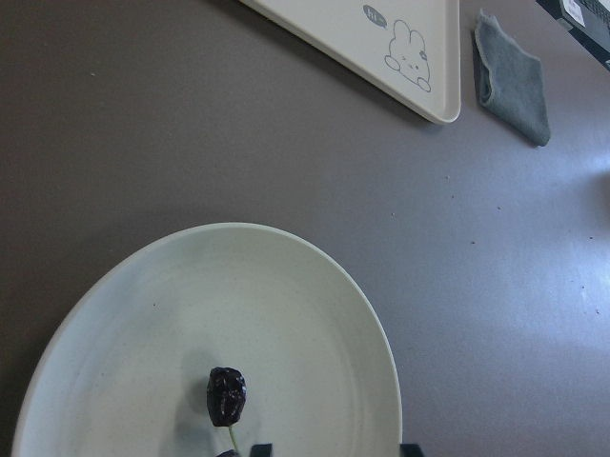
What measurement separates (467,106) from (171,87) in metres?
0.317

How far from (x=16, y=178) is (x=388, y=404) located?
23.4 centimetres

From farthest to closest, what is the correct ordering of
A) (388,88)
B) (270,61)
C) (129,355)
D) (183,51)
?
(388,88) → (270,61) → (183,51) → (129,355)

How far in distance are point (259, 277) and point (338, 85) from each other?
0.177m

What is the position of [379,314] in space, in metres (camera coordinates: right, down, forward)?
(0.053, 0.060, 0.317)

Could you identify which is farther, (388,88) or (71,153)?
(388,88)

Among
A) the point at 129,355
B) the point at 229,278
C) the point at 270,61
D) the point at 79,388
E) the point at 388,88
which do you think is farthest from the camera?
the point at 388,88

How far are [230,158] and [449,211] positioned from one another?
0.215 metres

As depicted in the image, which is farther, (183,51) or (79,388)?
(183,51)

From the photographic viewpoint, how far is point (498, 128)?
485mm

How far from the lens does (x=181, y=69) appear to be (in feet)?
0.879

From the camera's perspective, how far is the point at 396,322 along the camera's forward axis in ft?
1.069

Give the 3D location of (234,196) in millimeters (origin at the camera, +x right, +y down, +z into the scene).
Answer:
(-43, -21, 270)

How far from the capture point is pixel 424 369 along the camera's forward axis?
1.087 ft

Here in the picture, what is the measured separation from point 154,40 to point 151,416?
208mm

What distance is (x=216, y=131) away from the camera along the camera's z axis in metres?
0.273

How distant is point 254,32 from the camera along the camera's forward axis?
1.013ft

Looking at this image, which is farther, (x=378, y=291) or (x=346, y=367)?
(x=378, y=291)

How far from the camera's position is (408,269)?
0.347m

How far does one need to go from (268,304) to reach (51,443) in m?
0.122

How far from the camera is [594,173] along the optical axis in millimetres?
619

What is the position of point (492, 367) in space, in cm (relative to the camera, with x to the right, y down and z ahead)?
(16.0, 11.7, 38.0)

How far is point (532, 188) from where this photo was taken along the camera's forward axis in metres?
0.499
